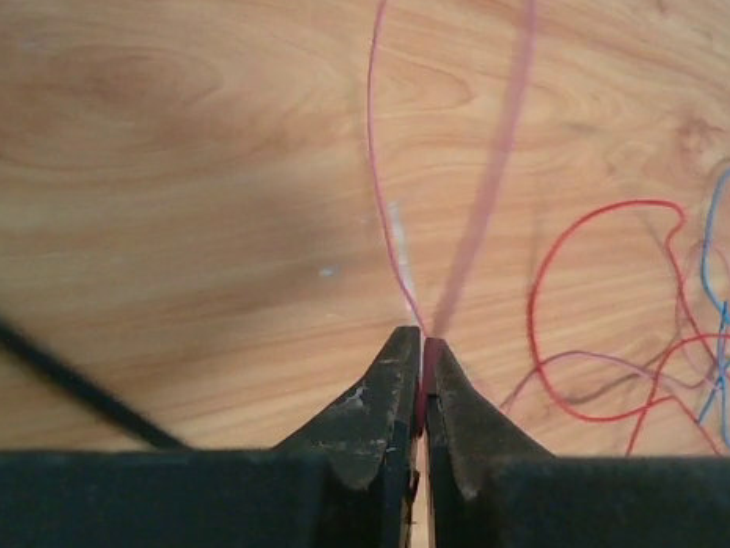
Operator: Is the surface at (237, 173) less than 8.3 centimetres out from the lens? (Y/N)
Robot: N
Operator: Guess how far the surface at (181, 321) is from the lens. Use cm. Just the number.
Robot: 14.3
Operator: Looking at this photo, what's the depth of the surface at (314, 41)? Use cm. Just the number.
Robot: 16.2
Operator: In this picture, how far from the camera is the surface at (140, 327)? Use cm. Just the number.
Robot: 13.7
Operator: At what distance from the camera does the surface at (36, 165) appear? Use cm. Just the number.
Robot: 12.5
